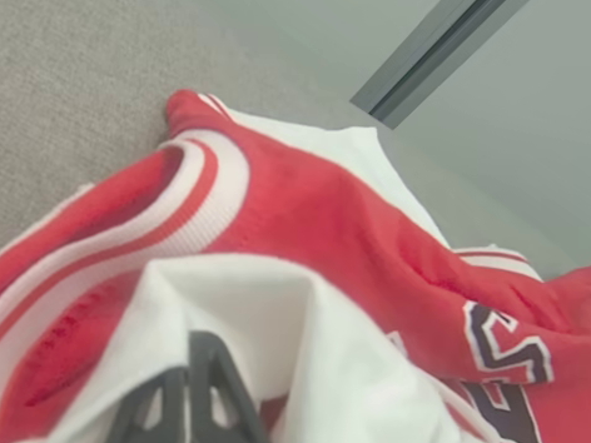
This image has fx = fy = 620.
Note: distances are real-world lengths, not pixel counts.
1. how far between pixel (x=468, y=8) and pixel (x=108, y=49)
50.3 centimeters
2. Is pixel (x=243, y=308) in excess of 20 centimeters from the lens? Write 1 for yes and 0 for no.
0
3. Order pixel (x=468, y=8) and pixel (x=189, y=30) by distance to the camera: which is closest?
pixel (x=189, y=30)
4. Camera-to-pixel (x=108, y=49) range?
24.0 centimeters
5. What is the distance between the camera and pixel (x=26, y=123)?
18.2 centimeters
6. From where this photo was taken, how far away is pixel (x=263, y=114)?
29.1 centimeters
